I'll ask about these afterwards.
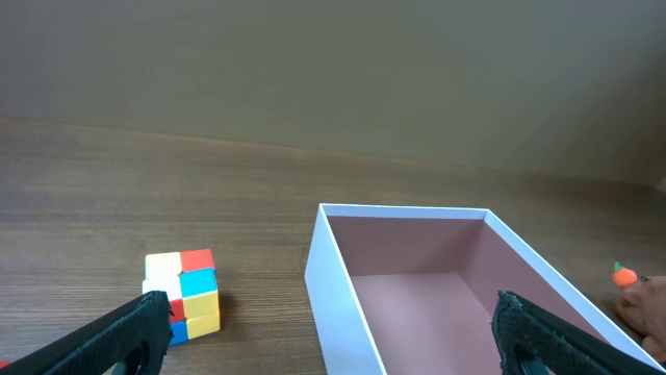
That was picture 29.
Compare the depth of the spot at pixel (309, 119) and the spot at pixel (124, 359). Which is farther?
The spot at pixel (309, 119).

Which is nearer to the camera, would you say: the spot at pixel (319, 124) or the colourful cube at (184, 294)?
The colourful cube at (184, 294).

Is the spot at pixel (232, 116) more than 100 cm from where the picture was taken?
Nope.

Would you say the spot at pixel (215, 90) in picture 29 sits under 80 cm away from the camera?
Yep.

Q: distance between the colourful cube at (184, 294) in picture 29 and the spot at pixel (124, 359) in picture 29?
Around 17.1 cm.

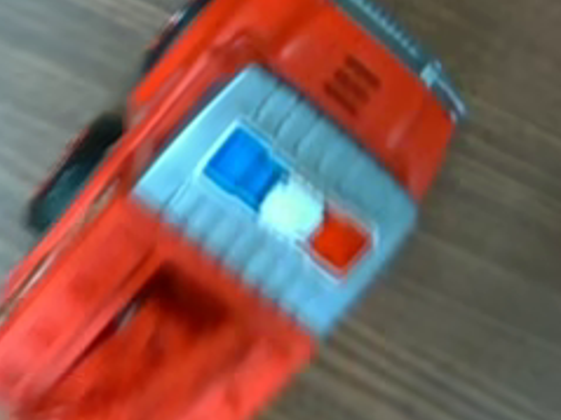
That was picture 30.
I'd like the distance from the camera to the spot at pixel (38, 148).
Around 18.5 cm.

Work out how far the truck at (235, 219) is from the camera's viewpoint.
Around 11.5 cm.

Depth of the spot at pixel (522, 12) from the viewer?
Around 17.9 cm.

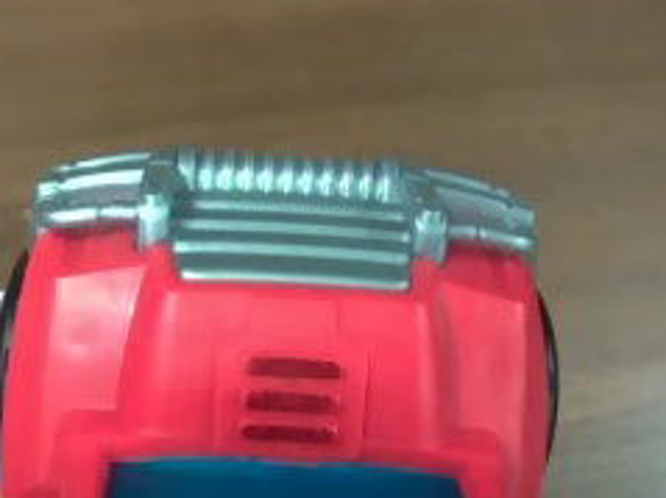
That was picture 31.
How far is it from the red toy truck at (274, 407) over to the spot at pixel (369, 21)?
Around 37.5 cm.

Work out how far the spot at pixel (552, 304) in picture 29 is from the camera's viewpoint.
Around 29.2 cm.

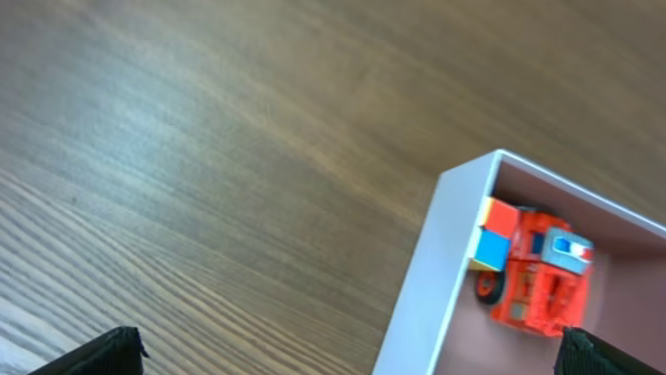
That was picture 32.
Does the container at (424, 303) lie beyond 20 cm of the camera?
Yep.

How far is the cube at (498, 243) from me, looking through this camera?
Around 32.2 cm.

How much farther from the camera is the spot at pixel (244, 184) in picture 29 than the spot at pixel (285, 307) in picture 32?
14.6 cm.

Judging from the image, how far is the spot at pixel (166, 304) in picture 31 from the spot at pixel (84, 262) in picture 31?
Around 1.0 cm.

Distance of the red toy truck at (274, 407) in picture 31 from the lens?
Around 8.1 cm.

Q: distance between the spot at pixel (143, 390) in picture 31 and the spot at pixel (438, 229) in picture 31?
Around 3.1 cm.

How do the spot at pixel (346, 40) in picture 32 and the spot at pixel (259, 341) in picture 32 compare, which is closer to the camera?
The spot at pixel (259, 341) in picture 32.

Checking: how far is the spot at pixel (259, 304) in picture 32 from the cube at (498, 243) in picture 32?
Around 18.6 cm.

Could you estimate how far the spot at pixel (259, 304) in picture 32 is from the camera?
Around 32.7 cm.

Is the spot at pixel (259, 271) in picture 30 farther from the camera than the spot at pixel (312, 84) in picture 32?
Nope.

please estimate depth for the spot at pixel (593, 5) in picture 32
Around 43.4 cm.

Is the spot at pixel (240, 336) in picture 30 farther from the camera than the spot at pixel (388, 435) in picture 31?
Yep.

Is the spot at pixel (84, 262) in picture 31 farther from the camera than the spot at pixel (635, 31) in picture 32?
Nope.

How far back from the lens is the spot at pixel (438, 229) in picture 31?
Around 8.6 cm.

